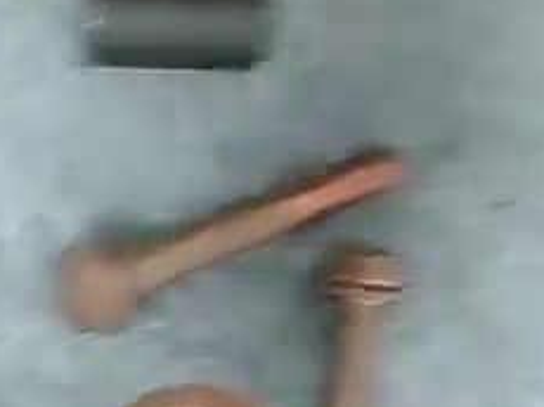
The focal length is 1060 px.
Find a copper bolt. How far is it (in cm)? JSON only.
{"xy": [105, 285], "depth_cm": 20.1}
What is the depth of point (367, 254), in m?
0.22
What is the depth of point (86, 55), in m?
0.21
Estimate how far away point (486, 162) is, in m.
0.24
